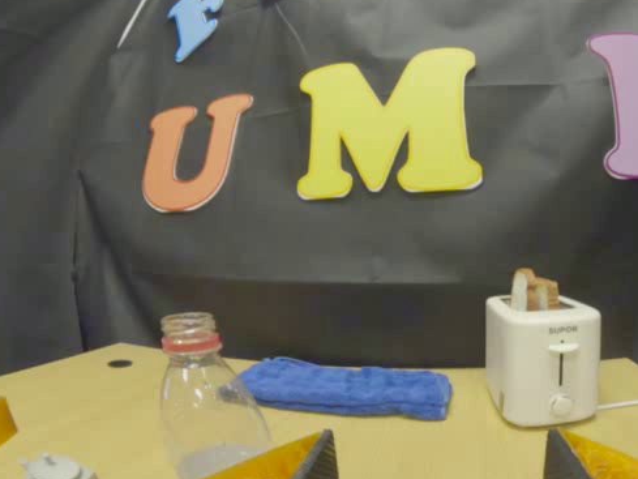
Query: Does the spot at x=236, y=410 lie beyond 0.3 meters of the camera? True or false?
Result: False
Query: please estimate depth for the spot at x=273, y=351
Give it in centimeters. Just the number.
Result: 88.1
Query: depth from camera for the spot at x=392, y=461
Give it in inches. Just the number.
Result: 16.3
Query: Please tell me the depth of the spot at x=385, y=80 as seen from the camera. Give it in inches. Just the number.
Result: 31.4
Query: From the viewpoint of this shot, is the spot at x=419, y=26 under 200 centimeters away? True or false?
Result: True
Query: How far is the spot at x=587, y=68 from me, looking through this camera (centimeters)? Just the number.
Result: 59.0
